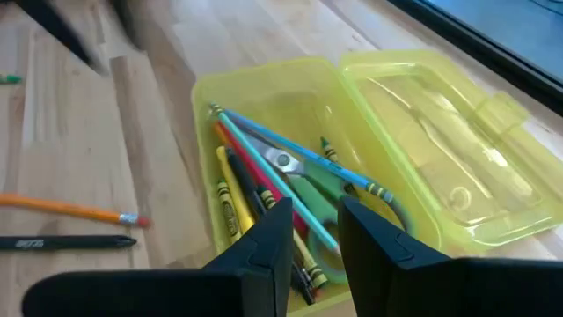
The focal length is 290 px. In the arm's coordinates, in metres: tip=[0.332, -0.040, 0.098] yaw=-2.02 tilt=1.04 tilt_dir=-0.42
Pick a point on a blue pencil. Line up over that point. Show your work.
Blue pencil: pixel (290, 144)
Where the gripper would land: (310, 281)
Gap right in the picture ≈ -0.011 m
Gap up in the picture ≈ 0.113 m
Picture right, in the arm's axes = (cos(yaw), sin(yaw)) = (cos(-2.02), sin(-2.02)) = (-0.434, -0.901)
Picture up, in the arm's axes = (-sin(yaw), cos(yaw)) = (0.901, -0.434)
Move = gap right × picture right + gap up × picture up = -0.011 × (-0.434, -0.901) + 0.113 × (0.901, -0.434) = (0.107, -0.039) m
Goal = tip + move = (0.332, -0.040) + (0.107, -0.039) = (0.439, -0.079) m
Distance to move = √(0.107² + (-0.039)²) = 0.114 m
Lined up to begin with (within 0.02 m)? 0.114 ≥ 0.02, so no
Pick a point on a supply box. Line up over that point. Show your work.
Supply box: pixel (290, 167)
Where the gripper would land: (310, 281)
Gap right in the picture ≈ -0.012 m
Gap up in the picture ≈ 0.091 m
Picture right, in the arm's axes = (cos(yaw), sin(yaw)) = (cos(-2.02), sin(-2.02)) = (-0.434, -0.901)
Picture up, in the arm's axes = (-sin(yaw), cos(yaw)) = (0.901, -0.434)
Move = gap right × picture right + gap up × picture up = -0.012 × (-0.434, -0.901) + 0.091 × (0.901, -0.434) = (0.087, -0.029) m
Goal = tip + move = (0.332, -0.040) + (0.087, -0.029) = (0.419, -0.069) m
Distance to move = √(0.087² + (-0.029)²) = 0.092 m
Lined up to begin with (within 0.02 m)? 0.092 ≥ 0.02, so no
